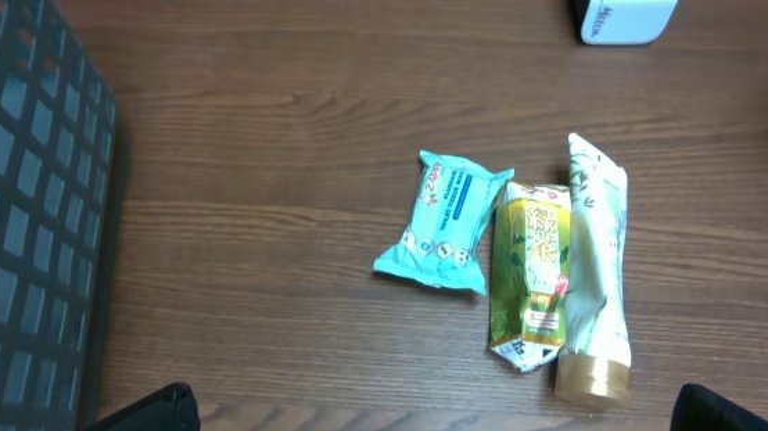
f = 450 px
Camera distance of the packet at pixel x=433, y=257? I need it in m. 0.342 meters.
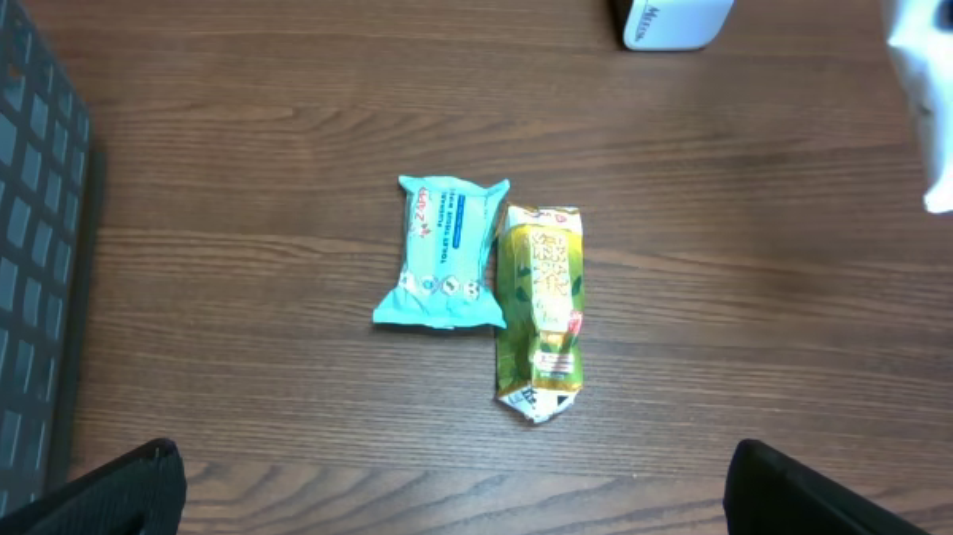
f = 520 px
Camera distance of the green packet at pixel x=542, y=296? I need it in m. 0.319 meters.
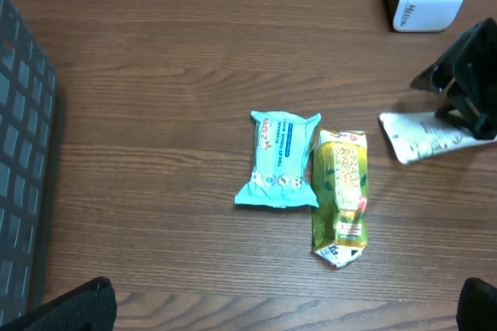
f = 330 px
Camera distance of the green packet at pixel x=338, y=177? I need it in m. 0.324 meters.
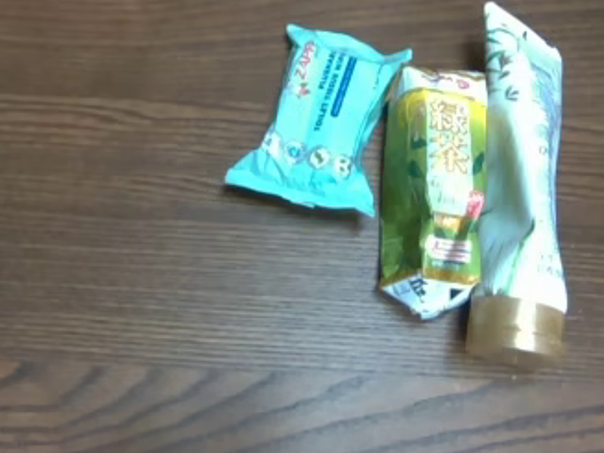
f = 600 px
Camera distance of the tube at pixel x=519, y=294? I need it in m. 0.302 meters.
